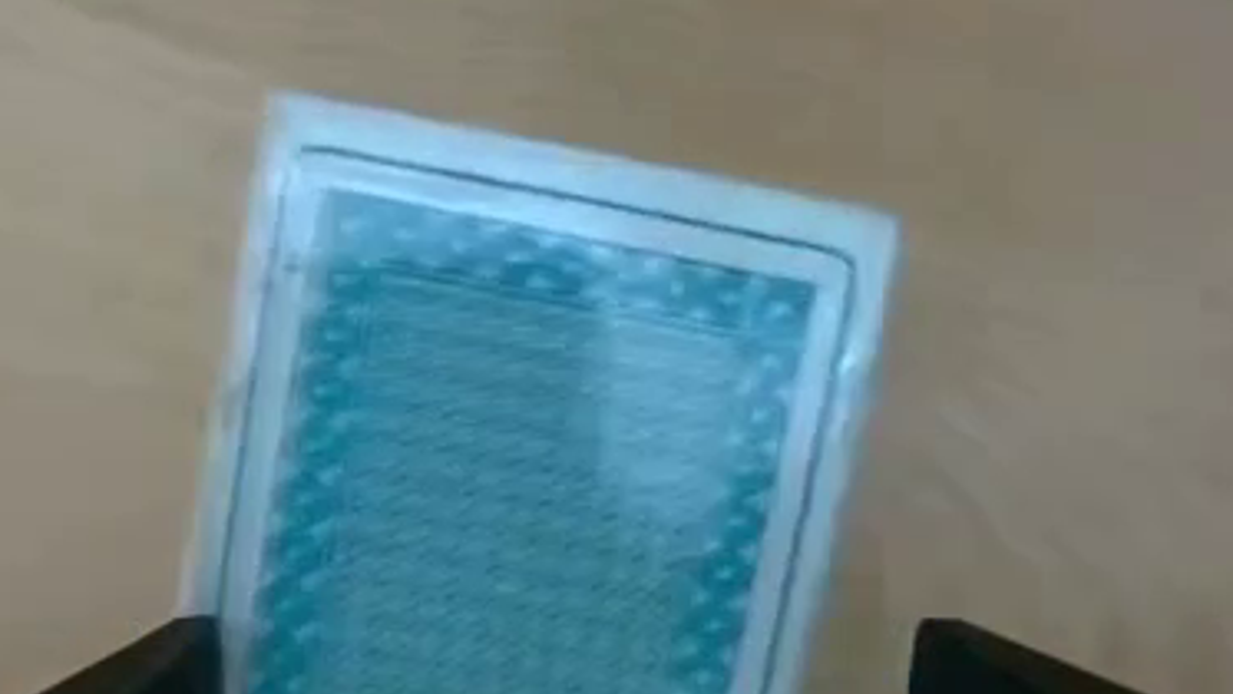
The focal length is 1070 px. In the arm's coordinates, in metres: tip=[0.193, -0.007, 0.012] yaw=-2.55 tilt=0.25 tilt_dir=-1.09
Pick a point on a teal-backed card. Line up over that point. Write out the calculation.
Teal-backed card: pixel (543, 540)
Spot straight below the gripper: (561, 645)
Error right in the image: about -0.002 m
Error up in the image: about 0.012 m
Image right, in the arm's axes = (cos(yaw), sin(yaw)) = (cos(-2.55), sin(-2.55)) = (-0.830, -0.558)
Image up, in the arm's axes = (-sin(yaw), cos(yaw)) = (0.558, -0.830)
Move = error right * image right + error up * image up = -0.002 * (-0.830, -0.558) + 0.012 * (0.558, -0.830) = (0.008, -0.009) m
New position = tip + move = (0.193, -0.007) + (0.008, -0.009) = (0.201, -0.016) m
Length of the move = sqrt(0.008^2 + (-0.009)^2) = 0.012 m
Lined up before moving (within 0.02 m)? 0.012 < 0.02, so yes
